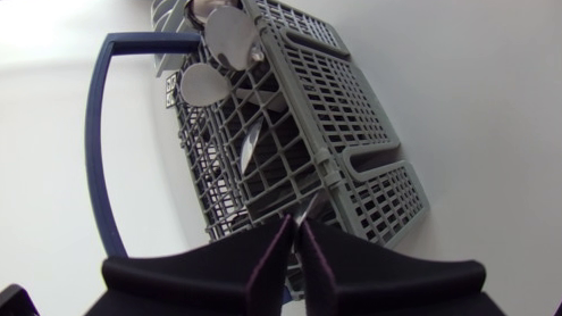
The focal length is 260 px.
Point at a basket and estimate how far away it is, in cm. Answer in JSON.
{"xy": [327, 143], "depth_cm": 13.7}
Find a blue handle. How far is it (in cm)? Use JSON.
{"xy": [123, 43], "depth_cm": 14.8}
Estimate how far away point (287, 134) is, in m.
0.145
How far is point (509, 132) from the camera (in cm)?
14.4
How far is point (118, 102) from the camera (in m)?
0.676
